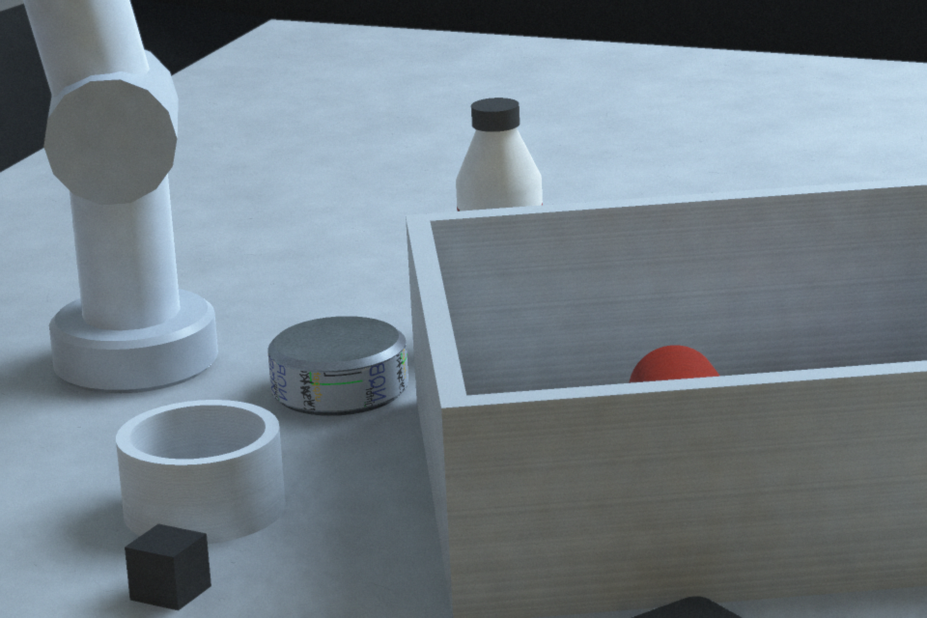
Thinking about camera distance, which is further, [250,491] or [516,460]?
[250,491]

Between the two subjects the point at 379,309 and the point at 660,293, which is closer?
the point at 660,293

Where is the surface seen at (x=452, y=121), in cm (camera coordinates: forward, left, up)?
(226.6, 0.9, 15.1)

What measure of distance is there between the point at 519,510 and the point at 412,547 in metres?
0.123

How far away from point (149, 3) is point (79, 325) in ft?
12.753

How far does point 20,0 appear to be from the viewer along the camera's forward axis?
18.489 feet

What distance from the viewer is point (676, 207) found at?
5.507 ft

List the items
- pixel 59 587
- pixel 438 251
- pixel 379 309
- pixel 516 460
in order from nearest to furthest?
pixel 516 460 < pixel 59 587 < pixel 438 251 < pixel 379 309

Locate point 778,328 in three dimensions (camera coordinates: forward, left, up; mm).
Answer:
(1711, -191, -12)

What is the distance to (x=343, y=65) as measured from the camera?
2436mm

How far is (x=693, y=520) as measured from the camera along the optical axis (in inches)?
56.47

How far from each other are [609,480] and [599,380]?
295mm

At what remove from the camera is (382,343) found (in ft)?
5.646

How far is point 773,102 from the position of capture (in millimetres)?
2269

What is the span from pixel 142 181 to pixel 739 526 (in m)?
0.476

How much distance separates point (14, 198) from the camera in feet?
7.006

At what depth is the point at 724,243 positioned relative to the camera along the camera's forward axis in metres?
1.689
